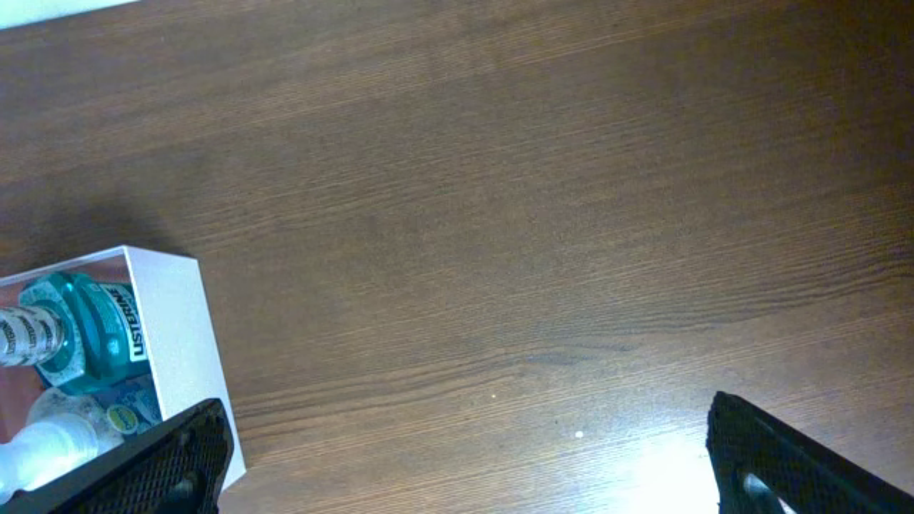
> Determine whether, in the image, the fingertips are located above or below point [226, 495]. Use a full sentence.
In the image, the fingertips are above point [226, 495].
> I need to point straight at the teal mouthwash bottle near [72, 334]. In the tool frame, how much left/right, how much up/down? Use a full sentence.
The alignment correction needed for the teal mouthwash bottle near [72, 334] in the end effector's frame is 230 millimeters left and 87 millimeters down.
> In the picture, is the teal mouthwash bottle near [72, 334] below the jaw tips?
No.
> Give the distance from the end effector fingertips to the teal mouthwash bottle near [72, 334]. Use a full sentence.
The gap between the jaw tips and the teal mouthwash bottle near [72, 334] is about 293 millimeters.
